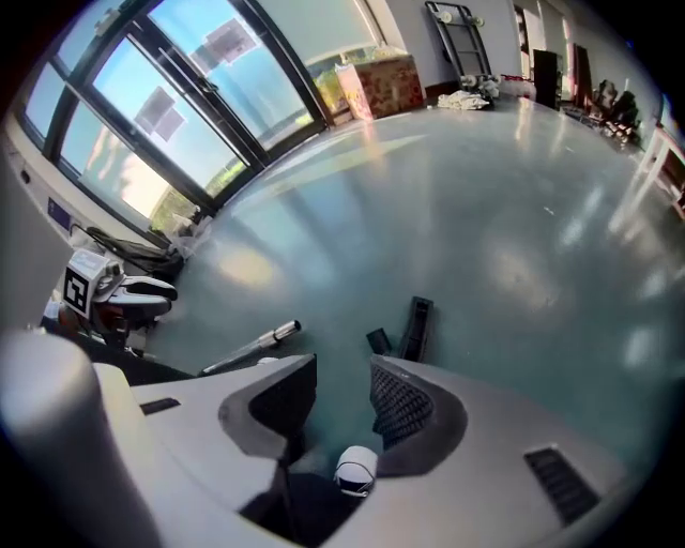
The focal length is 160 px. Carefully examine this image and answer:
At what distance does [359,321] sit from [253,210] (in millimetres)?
1085

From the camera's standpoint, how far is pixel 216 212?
62.53 inches

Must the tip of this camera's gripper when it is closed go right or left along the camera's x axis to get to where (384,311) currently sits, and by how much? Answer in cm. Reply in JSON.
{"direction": "right", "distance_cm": 10.7}

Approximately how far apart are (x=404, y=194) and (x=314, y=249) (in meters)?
0.369

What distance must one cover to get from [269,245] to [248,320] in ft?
1.123

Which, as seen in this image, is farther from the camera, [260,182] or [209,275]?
[260,182]

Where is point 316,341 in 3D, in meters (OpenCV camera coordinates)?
(-0.062, 0.165, 0.397)

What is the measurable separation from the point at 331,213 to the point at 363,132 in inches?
36.04

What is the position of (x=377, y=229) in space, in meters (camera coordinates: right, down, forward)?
(0.111, -0.146, 0.482)

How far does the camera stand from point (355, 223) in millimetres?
533

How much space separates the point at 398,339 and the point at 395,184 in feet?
1.769

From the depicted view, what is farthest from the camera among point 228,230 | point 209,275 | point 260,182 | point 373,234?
point 260,182

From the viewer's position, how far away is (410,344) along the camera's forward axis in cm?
29.3

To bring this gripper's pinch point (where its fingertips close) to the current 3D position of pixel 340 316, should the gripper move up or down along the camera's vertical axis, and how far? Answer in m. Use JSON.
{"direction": "down", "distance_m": 0.045}

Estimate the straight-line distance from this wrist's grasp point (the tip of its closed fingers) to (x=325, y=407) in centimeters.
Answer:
31.7

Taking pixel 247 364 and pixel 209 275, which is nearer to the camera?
pixel 247 364

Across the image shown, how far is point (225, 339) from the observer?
55.3 cm

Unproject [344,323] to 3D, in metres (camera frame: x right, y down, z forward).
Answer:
(0.008, 0.114, 0.390)

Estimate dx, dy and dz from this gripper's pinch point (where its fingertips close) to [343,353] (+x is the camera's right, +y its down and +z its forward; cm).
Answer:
(1.2, 12.4, 24.9)

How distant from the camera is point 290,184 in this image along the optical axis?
3.094 ft

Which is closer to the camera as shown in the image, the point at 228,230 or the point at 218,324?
the point at 218,324

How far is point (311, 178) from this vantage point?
852 mm

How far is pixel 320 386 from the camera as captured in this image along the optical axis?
0.339 m

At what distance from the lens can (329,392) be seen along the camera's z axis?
32.6 centimetres

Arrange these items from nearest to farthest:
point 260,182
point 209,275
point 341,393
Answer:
point 341,393, point 209,275, point 260,182

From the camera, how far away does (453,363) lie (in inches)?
10.04

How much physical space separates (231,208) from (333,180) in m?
1.224
